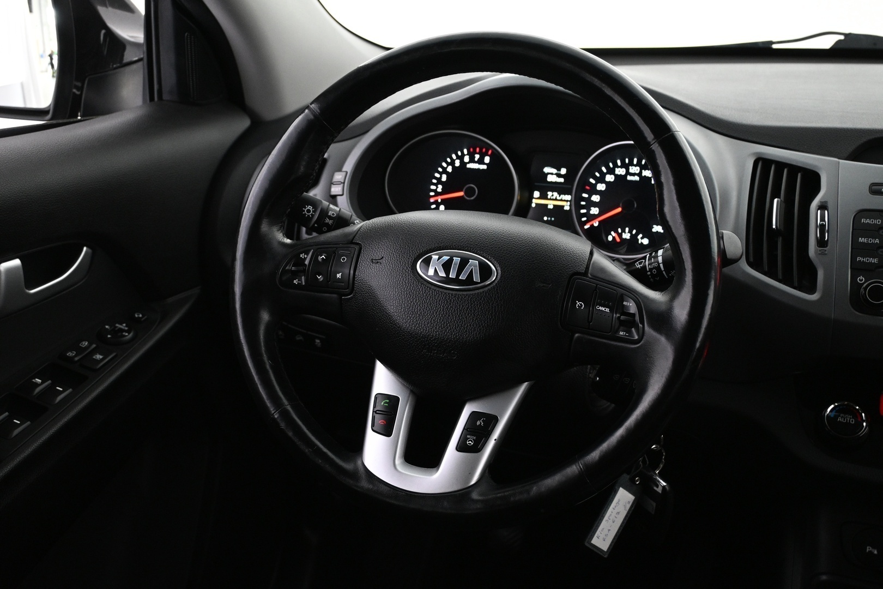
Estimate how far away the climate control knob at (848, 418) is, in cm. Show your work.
Endpoints: (823, 419), (867, 419)
Actual size ≈ 4.1 cm
Apparent size = 867 − 823 = 44 px
Focal length ≈ 880 px
Depth = focal length × actual size ÷ apparent size = 880 × 4.1 ÷ 44 = 82.0 cm
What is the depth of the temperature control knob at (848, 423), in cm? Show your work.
Endpoints: (823, 422), (867, 422)
Actual size ≈ 4.1 cm
Apparent size = 867 − 823 = 44 px
Depth = focal length × actual size ÷ apparent size = 880 × 4.1 ÷ 44 = 82.0 cm
